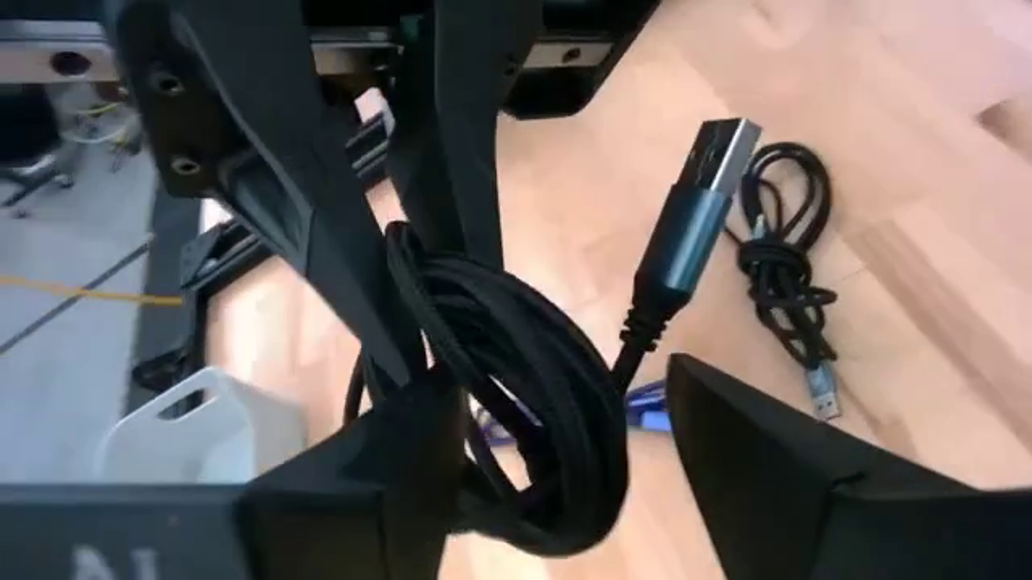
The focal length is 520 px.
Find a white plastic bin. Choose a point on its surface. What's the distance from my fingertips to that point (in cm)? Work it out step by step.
Where the fingertips would meet: at (568, 386), depth ~ 11.0 cm
White plastic bin: at (213, 445), depth ~ 45.5 cm
Forward = object depth - fingertip depth = 45.5 - 11.0 = 34.5 cm
Right of the fingertips ~ -27.9 cm
Down from the fingertips ~ 11.3 cm
Straight-line distance = sqrt(forward**2 + right**2 + down**2) = sqrt(34.5**2 + (-27.9)**2 + 11.3**2) = 45.8 cm
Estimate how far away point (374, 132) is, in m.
0.534
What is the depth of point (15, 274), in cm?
324.3
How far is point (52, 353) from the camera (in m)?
2.606
